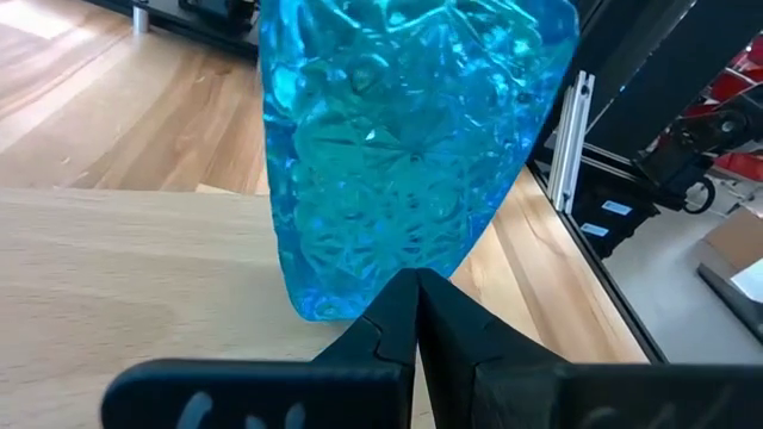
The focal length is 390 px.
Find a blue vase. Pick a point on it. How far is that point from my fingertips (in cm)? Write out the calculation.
Where the fingertips would meet: at (419, 285), depth: about 11.0 cm
Blue vase: at (411, 82), depth: about 7.7 cm
Ahead = object depth - fingertip depth = 7.7 - 11.0 = -3.3 cm
Right of the fingertips: about -0.5 cm
Down from the fingertips: about -4.6 cm
Straight-line distance = sqrt(ahead^2 + right^2 + down^2) = sqrt((-3.3)^2 + (-0.5)^2 + (-4.6)^2) = 5.7 cm
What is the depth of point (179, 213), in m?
0.15
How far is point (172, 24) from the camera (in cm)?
34.6
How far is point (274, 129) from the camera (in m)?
0.08
